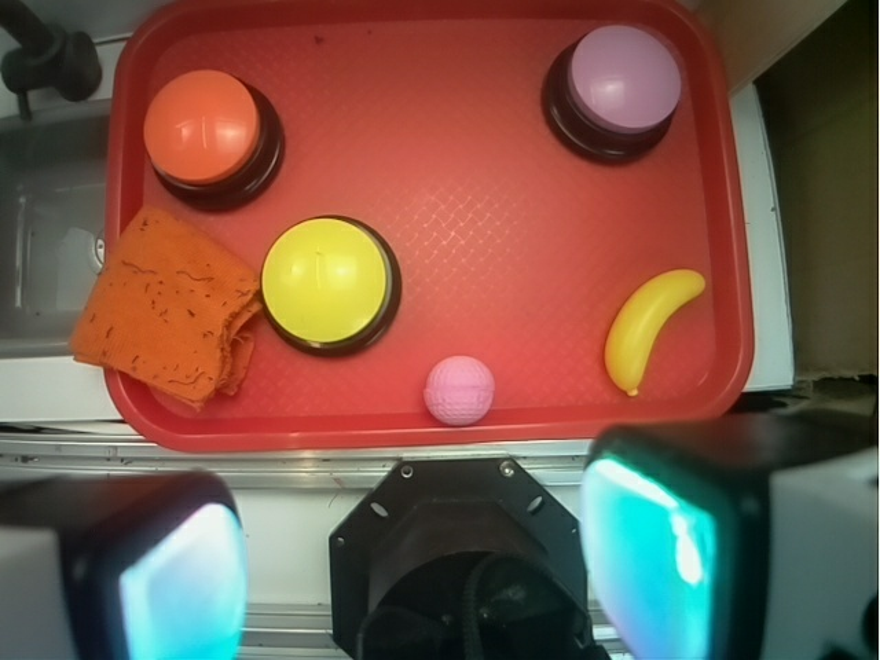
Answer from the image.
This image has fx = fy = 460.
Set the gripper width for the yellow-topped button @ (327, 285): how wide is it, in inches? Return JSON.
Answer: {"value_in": 3.1}
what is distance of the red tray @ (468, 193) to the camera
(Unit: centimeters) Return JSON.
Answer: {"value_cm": 29.1}
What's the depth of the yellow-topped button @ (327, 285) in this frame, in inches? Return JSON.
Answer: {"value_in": 9.8}
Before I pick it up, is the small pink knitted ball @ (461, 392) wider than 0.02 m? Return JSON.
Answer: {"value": true}
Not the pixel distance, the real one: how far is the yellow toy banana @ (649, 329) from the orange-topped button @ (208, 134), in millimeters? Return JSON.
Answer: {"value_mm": 282}
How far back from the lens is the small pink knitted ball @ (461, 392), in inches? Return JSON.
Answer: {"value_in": 10.0}
